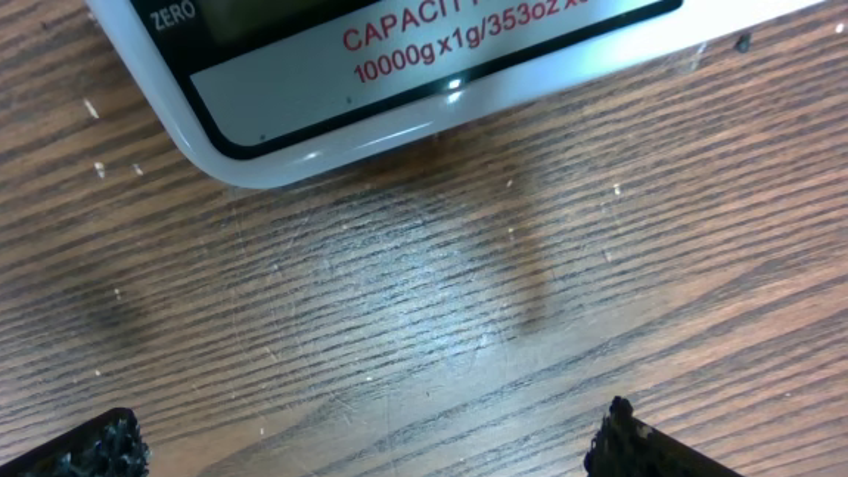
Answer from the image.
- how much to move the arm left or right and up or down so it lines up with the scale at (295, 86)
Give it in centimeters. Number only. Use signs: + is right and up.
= -1, 7
